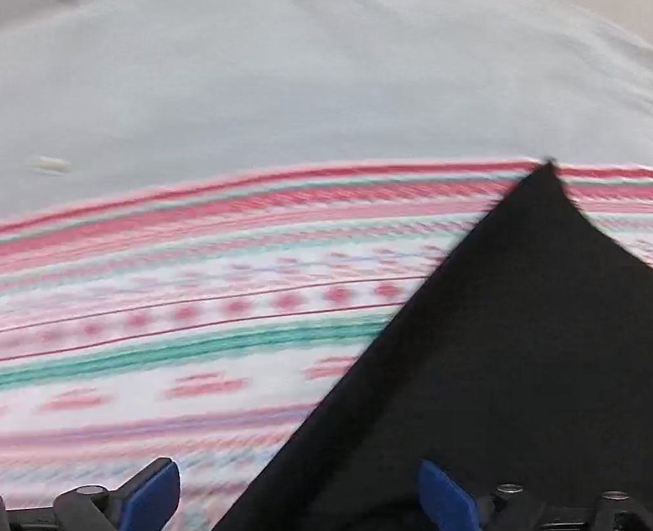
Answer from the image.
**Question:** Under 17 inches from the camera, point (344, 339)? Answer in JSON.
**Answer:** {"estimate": true}

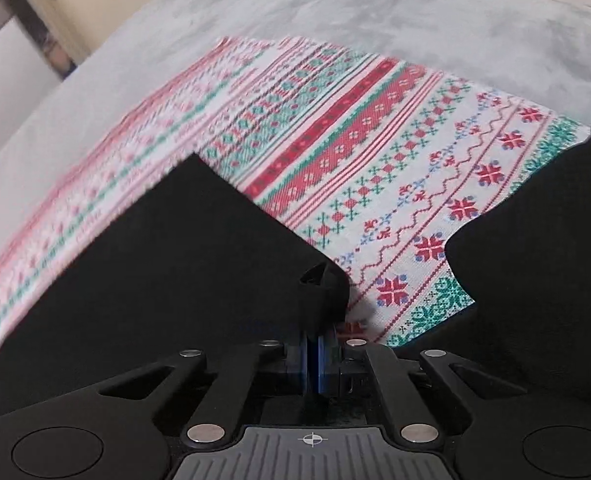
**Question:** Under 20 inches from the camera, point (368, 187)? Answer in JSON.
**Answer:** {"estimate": true}

